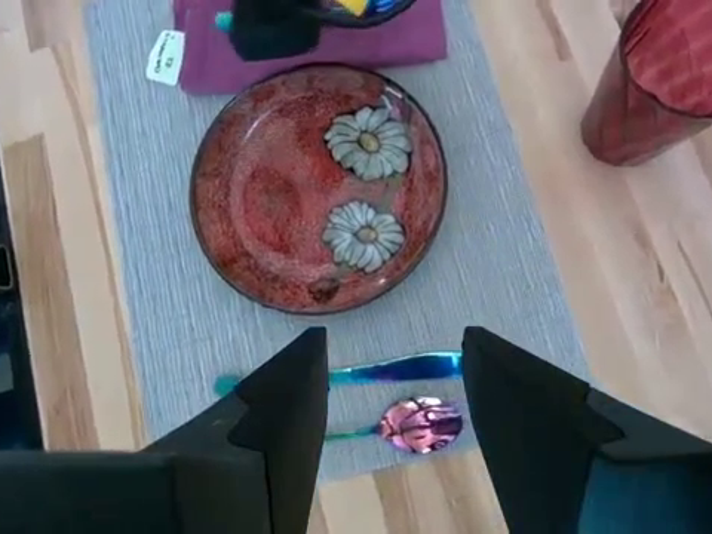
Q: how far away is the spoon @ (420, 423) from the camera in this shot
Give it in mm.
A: 369 mm from the camera.
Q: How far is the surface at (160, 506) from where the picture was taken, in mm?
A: Its depth is about 35 mm.
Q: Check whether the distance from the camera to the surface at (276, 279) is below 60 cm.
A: Yes
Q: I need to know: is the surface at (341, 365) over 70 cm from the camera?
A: No
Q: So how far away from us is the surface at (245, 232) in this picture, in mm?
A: The surface at (245, 232) sits about 410 mm away.
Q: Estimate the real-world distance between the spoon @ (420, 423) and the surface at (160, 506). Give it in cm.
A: Close to 35.4 cm.
